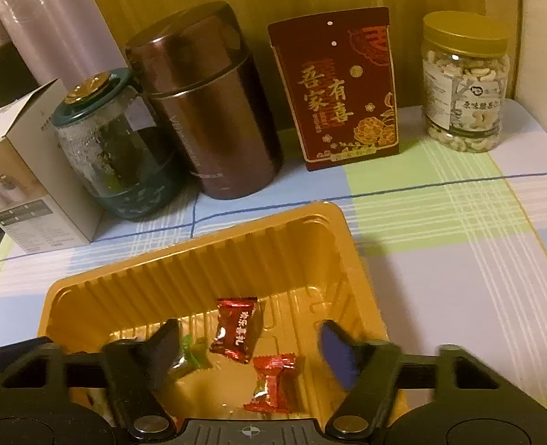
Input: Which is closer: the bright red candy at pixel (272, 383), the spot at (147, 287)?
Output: The bright red candy at pixel (272, 383).
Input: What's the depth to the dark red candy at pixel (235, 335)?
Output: 25.5 cm.
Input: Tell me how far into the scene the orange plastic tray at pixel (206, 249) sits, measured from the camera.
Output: 25.5 cm.
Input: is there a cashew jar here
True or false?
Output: True.
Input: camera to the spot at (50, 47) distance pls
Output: 103.6 cm.
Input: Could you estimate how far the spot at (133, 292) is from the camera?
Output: 27.3 cm.
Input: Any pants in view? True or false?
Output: False.
